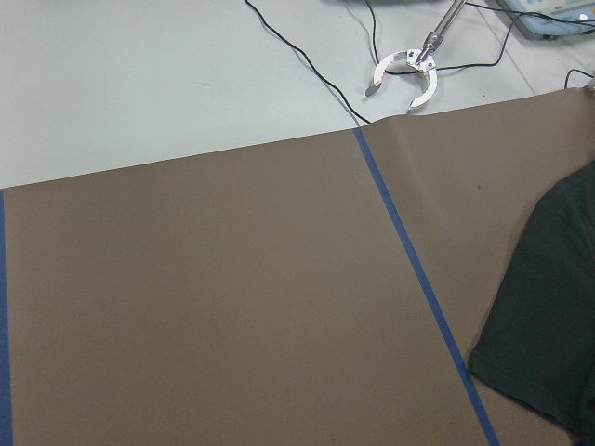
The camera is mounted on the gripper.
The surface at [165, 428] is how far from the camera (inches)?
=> 15 in
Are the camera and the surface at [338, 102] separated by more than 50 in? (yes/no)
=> no
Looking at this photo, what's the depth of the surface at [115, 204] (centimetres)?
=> 45 cm
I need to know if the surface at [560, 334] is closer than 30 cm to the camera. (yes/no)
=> no
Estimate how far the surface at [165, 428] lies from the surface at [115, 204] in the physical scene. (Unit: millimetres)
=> 225 mm
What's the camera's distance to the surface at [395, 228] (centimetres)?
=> 48 cm
